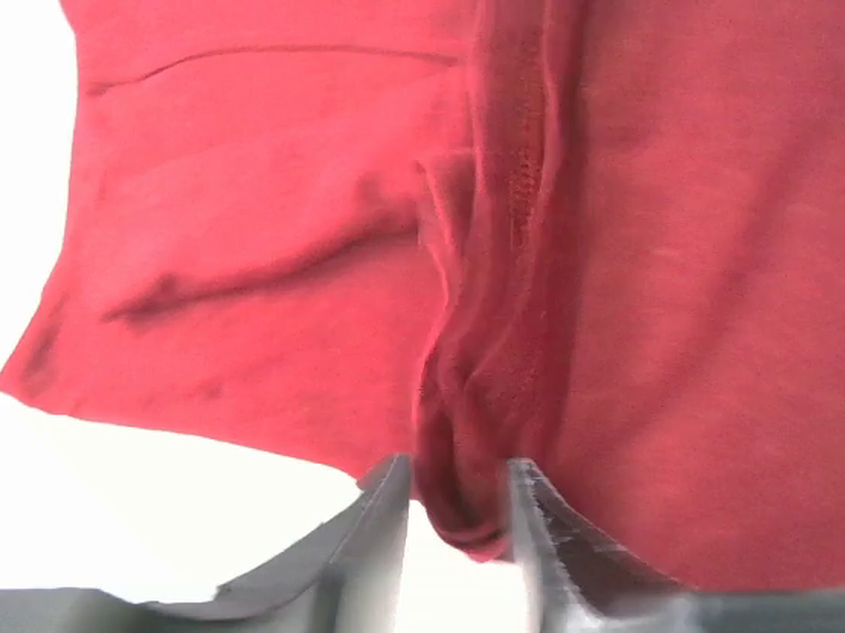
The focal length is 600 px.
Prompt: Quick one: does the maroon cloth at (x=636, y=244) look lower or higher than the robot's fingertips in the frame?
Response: higher

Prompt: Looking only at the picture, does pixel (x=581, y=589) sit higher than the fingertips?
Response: no

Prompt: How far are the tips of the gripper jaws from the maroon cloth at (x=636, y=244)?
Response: 0.08 m

